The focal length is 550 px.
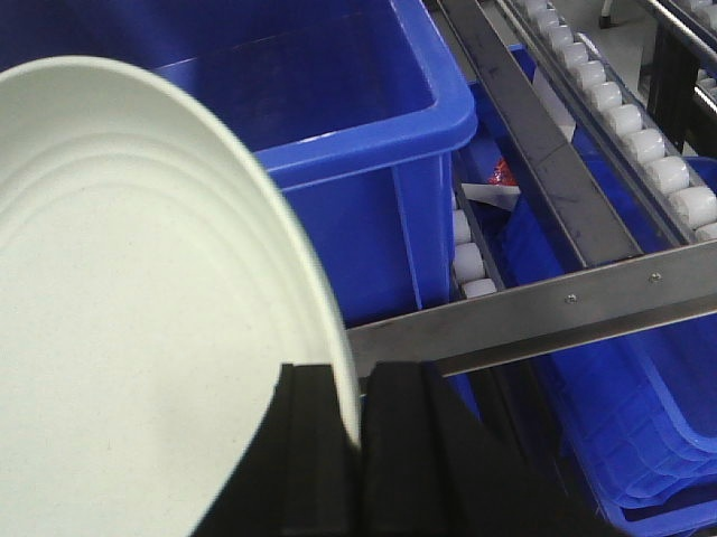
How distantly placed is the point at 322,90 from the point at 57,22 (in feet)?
0.948

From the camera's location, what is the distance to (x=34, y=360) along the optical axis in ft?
0.599

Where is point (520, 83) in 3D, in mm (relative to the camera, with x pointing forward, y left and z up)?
(497, -145, 150)

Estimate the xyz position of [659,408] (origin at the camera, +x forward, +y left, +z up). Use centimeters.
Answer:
(54.5, -29.5, -15.6)

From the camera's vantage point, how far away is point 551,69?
0.578m

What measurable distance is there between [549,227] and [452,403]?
1.129 ft

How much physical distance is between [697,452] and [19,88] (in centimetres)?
61.1

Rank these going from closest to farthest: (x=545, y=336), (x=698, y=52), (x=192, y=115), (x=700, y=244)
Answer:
1. (x=192, y=115)
2. (x=700, y=244)
3. (x=545, y=336)
4. (x=698, y=52)

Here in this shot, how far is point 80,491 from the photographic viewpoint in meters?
0.172

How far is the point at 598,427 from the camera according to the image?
0.638m

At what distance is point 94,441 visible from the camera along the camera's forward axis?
17.3 centimetres

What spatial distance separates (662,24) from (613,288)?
41.9 centimetres

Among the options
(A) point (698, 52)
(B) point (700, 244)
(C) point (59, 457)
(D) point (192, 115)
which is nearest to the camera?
(D) point (192, 115)

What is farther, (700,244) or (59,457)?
(700,244)

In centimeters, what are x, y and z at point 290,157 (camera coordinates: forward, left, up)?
(25.5, 3.1, 4.3)

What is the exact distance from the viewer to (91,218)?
171 millimetres

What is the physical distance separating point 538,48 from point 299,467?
2.015 ft

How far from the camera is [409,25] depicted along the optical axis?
12.02 inches

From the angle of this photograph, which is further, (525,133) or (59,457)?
(525,133)

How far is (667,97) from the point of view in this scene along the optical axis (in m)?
1.116

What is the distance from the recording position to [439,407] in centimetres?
9.6

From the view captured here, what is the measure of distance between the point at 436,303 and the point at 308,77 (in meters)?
0.340

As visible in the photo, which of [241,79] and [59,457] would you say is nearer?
[59,457]
